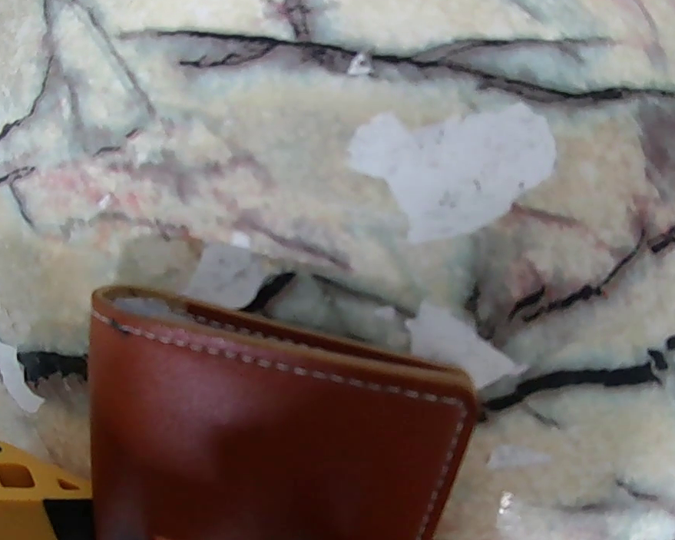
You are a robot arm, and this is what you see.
the point at column 577, row 412 range from camera: 8.9 cm
the point at column 573, row 457 camera range: 9.1 cm
the point at column 491, row 246 camera range: 8.8 cm
the point at column 186, row 22 distance to camera: 9.2 cm
distance camera to the point at column 575, row 224: 8.4 cm
